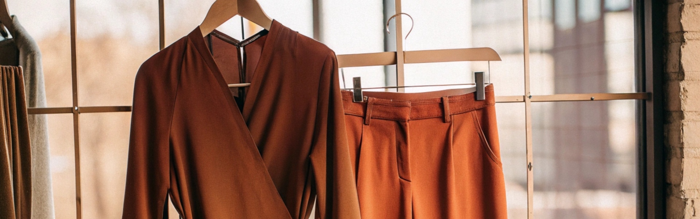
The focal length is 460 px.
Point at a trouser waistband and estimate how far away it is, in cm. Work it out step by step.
Pixel: (416, 104)
Opposite edges: (343, 107), (495, 101)
Apparent size = √((495 - 343)² + (107 - 101)²) = 152 px
Real size ≈ 34.5 cm
Distance from the camera = focal length · real size / apparent size = 460 · 34.5 / 152 = 104.4 cm
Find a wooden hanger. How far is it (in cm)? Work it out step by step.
Pixel: (419, 59)
Opposite edges: (338, 64), (499, 60)
Apparent size = √((499 - 338)² + (64 - 60)²) = 161 px
Real size ≈ 38.5 cm
Distance from the camera = focal length · real size / apparent size = 460 · 38.5 / 161 = 110.0 cm
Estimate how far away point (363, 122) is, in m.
1.051
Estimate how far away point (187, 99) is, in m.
0.975
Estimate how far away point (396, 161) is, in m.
1.043
